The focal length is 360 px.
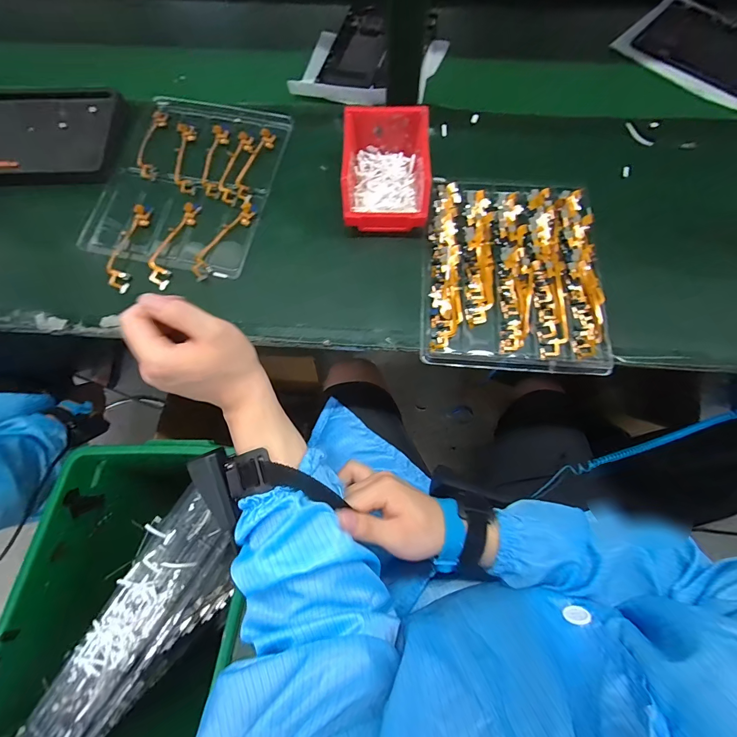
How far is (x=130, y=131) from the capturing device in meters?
0.538

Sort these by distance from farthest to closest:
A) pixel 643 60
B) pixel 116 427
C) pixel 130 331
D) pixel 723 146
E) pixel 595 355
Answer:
pixel 116 427, pixel 643 60, pixel 723 146, pixel 595 355, pixel 130 331

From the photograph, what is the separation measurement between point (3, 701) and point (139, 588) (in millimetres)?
198

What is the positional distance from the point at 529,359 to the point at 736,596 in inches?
9.97

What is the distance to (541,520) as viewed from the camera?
0.341 metres

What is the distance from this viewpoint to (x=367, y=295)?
0.440m

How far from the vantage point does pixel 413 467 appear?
522 millimetres

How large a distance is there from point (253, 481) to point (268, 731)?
5.83 inches

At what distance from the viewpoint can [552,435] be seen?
2.087 ft

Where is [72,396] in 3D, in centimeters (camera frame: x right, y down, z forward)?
(-60.6, 5.8, 72.7)

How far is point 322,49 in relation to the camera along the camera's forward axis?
60.6cm

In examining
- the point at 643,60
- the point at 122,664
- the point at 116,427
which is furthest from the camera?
the point at 116,427

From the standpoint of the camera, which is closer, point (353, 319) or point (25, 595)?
point (353, 319)

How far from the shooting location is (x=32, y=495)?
52.3cm

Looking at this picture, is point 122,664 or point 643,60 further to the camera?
point 643,60

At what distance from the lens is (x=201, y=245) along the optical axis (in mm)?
482

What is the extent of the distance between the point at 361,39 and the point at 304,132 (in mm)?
263

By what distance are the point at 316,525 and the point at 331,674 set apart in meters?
0.091

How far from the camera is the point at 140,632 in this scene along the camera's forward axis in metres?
0.495

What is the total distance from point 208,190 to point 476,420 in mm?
873

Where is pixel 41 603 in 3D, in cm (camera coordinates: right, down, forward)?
(-46.3, 33.4, 50.5)

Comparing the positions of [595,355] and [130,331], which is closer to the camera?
[130,331]

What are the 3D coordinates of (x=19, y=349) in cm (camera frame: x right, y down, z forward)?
(-63.8, -3.5, 65.1)
